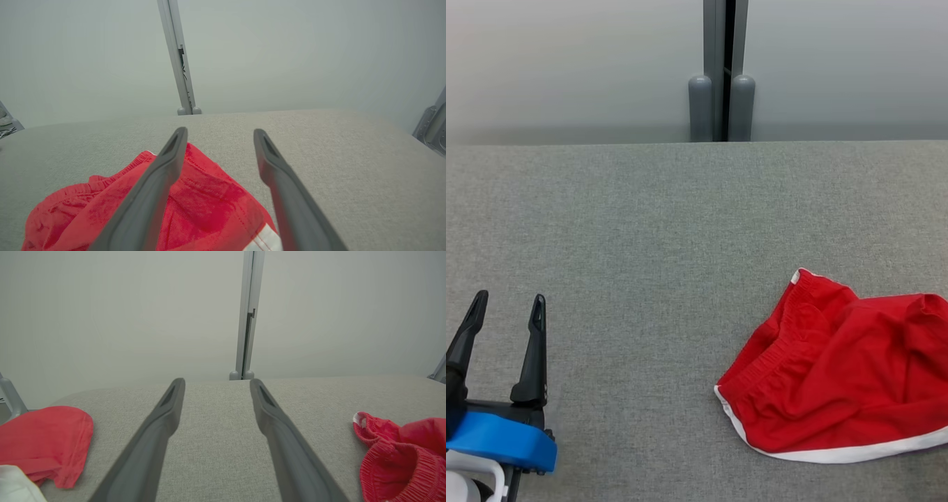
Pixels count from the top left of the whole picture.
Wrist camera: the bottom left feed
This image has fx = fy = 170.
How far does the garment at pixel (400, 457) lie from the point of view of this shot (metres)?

That's 0.184m.

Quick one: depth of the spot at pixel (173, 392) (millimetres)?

Its depth is about 93mm.

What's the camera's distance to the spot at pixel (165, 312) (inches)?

It's about 24.5in away.

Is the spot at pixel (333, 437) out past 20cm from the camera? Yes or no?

Yes.

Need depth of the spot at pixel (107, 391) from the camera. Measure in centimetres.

About 40.7cm from the camera.

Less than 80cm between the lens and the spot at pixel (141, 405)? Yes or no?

Yes.

